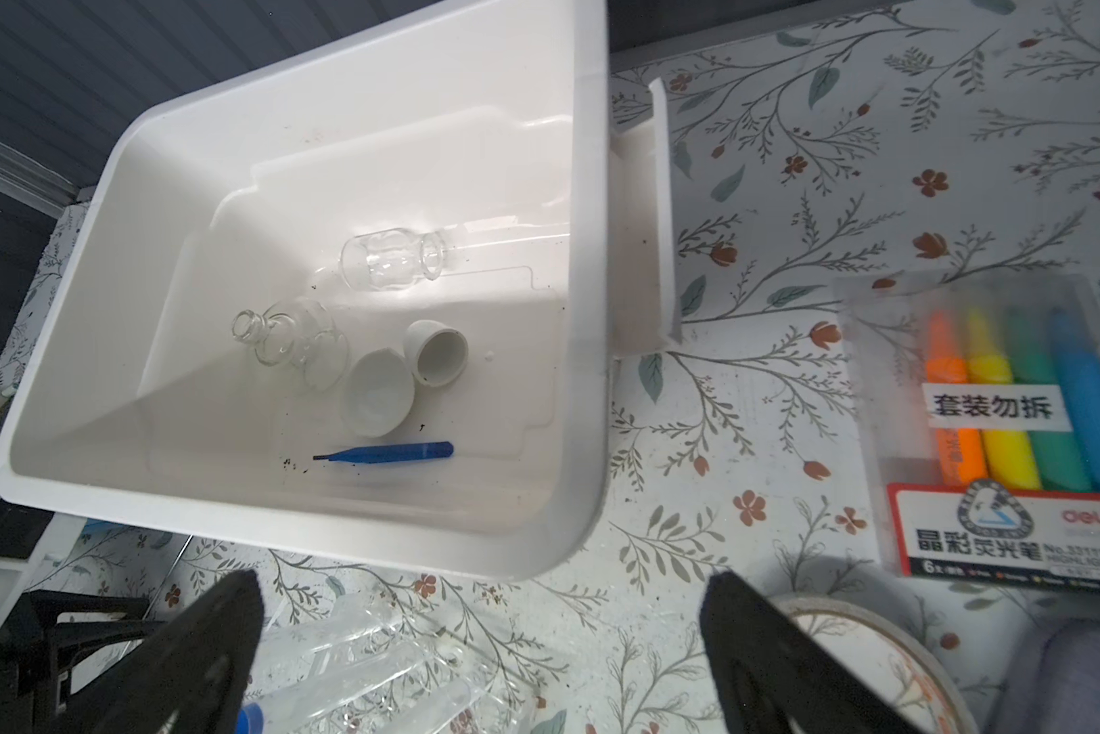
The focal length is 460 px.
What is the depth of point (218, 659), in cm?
7.9
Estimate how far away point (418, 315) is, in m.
0.38
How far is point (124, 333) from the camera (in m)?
0.30
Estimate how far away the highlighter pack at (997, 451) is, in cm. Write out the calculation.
Real size: about 14.8 cm
Edges: (992, 271), (1002, 584)
Apparent size = sqrt((1002 - 992)^2 + (584 - 271)^2) = 313 px
Distance = focal length * real size / apparent size = 460 * 14.8 / 313 = 21.8 cm
